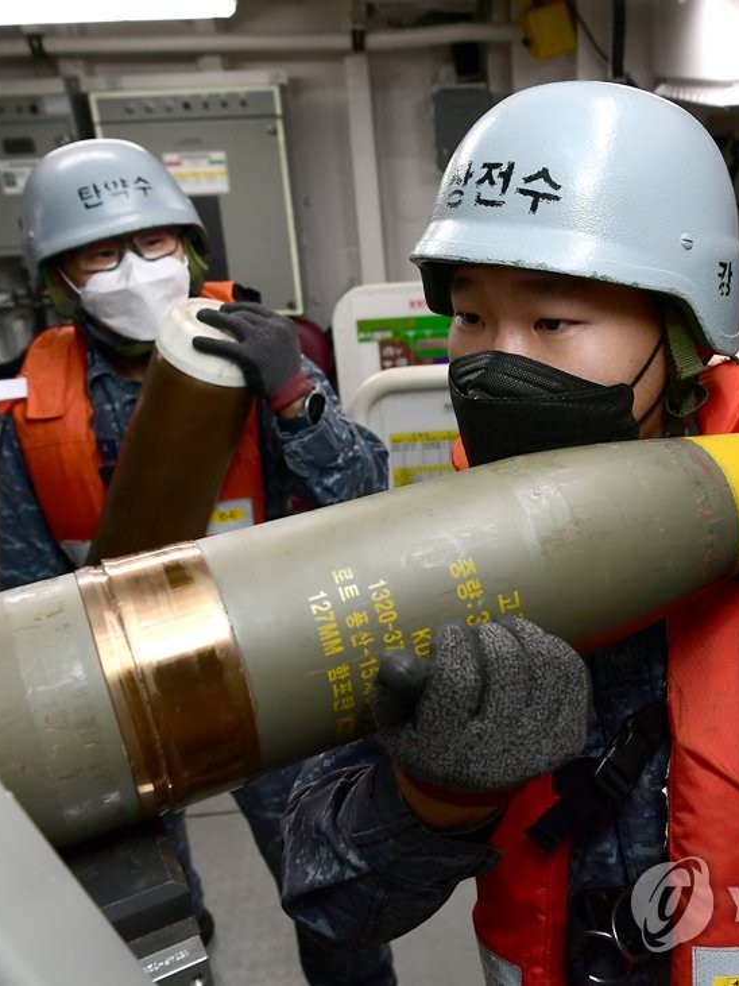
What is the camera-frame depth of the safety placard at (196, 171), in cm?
415.6
